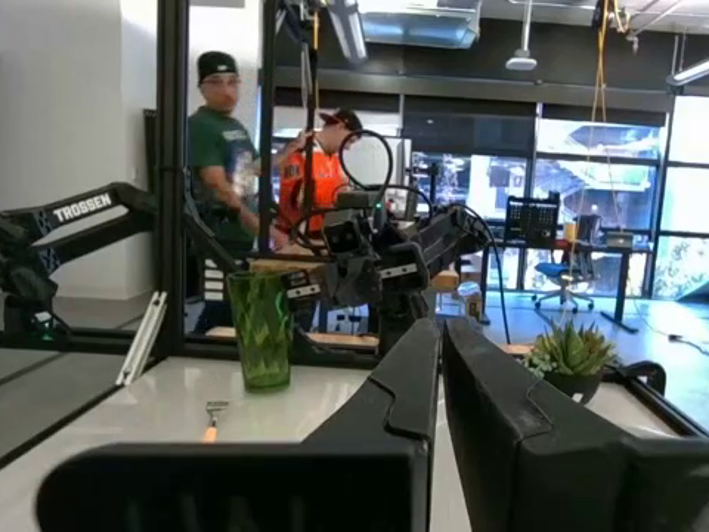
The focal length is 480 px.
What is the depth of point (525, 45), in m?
4.27
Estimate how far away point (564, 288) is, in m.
4.61
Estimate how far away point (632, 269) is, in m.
4.91
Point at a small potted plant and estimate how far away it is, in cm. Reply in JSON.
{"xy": [569, 359], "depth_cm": 62.2}
